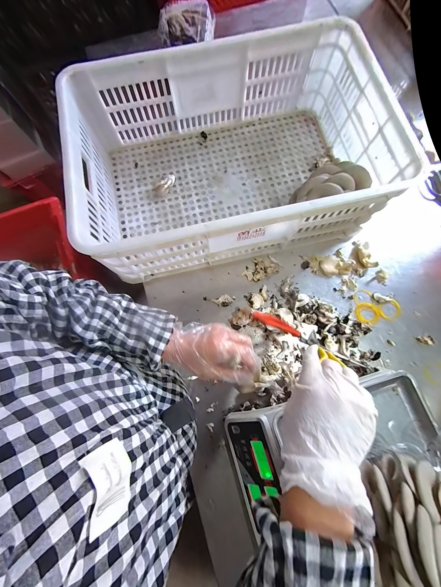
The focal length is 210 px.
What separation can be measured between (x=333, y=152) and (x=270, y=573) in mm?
727

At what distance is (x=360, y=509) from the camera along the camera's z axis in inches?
6.80

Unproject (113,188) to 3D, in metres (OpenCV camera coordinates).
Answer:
(-0.274, -0.268, 0.545)

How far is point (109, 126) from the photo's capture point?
0.531m

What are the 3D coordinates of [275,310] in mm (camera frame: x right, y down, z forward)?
(122, 38, 477)

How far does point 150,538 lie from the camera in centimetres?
17.2

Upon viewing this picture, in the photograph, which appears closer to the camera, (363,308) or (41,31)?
(363,308)

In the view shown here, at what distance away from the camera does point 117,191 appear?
0.552m

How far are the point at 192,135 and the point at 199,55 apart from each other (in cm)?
16.2

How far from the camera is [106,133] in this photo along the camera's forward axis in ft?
1.787

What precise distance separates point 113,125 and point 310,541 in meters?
0.778

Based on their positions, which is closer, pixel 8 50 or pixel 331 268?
pixel 331 268

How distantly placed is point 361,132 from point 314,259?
282 mm

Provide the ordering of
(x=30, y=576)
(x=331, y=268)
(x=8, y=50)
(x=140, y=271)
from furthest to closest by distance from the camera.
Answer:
1. (x=8, y=50)
2. (x=331, y=268)
3. (x=140, y=271)
4. (x=30, y=576)

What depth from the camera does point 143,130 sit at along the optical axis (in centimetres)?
56.0

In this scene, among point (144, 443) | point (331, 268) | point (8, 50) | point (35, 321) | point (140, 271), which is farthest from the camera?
point (8, 50)

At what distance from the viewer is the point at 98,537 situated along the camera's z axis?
0.439 feet

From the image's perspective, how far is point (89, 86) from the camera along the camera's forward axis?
0.441 meters

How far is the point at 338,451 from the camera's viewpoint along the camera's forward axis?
192 mm

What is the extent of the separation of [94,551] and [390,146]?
2.148 feet

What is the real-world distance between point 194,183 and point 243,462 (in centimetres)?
62.7

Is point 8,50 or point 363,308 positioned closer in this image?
point 363,308

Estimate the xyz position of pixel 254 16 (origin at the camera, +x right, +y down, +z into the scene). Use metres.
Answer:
(0.106, -0.883, 0.696)
